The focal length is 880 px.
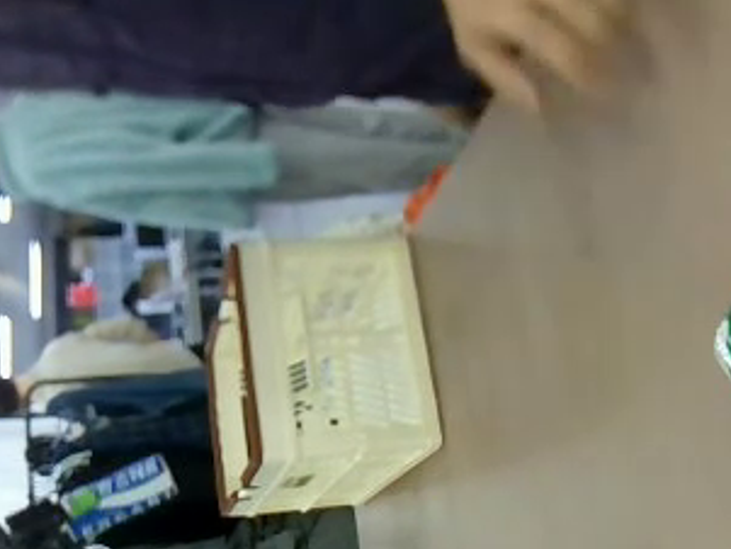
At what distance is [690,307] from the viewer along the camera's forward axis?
0.509 meters

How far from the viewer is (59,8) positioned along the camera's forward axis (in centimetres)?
70.2

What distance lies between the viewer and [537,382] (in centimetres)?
71.1

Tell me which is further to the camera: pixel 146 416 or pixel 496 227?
pixel 146 416

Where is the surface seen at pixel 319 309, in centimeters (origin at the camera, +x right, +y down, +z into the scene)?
(-4.8, 3.7, 92.8)

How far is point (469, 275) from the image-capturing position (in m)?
0.848

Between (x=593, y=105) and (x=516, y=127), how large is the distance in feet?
0.426

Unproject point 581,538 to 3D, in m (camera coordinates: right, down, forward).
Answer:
(0.166, 0.194, 0.632)

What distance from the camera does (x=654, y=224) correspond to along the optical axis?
54.4cm

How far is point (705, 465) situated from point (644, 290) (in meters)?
0.122

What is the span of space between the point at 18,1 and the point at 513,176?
17.52 inches

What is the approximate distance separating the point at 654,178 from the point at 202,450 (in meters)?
1.432

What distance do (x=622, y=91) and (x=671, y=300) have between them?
0.480ft

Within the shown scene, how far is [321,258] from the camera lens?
3.148ft

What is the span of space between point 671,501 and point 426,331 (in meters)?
0.464

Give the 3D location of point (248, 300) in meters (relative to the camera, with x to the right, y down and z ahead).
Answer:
(-0.120, 0.026, 0.910)

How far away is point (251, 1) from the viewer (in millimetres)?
752

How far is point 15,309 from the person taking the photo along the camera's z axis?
3.764 m

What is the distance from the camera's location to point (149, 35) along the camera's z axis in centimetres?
75.0
